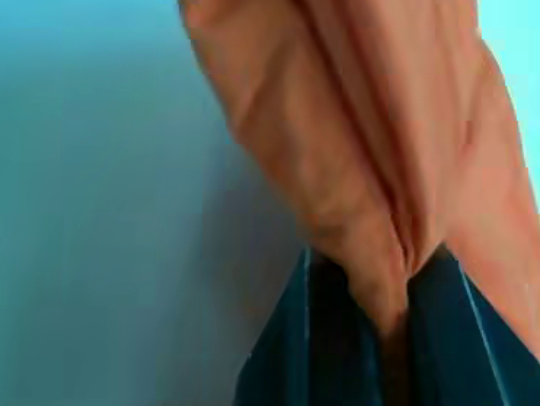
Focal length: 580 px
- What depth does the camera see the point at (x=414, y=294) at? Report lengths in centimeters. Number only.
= 6
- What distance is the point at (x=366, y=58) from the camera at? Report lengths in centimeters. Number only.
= 7
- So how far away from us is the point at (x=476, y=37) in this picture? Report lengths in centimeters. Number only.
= 11
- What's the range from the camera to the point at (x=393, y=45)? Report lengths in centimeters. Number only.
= 7
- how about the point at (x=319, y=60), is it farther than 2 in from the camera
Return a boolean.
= true
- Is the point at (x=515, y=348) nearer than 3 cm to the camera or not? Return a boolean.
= false
